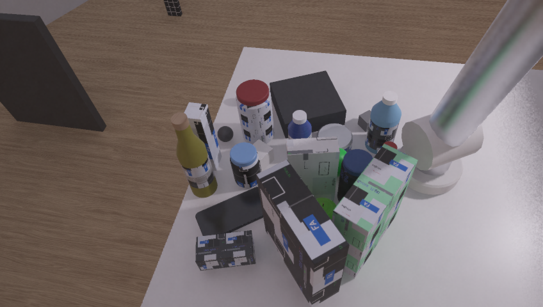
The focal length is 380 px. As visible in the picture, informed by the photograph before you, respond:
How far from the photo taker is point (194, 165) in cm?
76.9

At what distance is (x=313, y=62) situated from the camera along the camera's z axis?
1.125m

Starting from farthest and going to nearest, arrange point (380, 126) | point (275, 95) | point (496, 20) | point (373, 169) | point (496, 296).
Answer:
1. point (275, 95)
2. point (380, 126)
3. point (496, 296)
4. point (373, 169)
5. point (496, 20)

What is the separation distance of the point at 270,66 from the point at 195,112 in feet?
1.370

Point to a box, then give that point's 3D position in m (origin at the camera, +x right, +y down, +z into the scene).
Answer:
(302, 233), at (0.046, 0.118, 0.569)

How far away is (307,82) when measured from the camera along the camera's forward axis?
995 mm

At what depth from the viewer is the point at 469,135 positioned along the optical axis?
2.304ft

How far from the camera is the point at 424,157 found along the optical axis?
29.87 inches

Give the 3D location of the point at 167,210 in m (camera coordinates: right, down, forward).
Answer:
(-0.526, 0.286, 1.943)

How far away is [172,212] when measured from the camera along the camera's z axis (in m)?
1.935

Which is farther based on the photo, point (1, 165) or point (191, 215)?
point (1, 165)

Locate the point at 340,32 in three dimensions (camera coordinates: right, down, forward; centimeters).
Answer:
(49.5, -85.9, 273.9)

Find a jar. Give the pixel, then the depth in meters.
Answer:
[255, 111], 0.844 meters

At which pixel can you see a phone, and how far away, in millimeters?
(230,213), 827 millimeters

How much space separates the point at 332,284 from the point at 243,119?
1.348 feet

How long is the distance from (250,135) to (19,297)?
150.8 centimetres

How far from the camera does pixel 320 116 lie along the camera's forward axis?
3.026 ft

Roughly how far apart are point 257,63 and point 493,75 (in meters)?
0.702

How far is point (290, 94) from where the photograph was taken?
97.0 centimetres

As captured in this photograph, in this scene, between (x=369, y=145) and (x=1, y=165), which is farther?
(x=1, y=165)
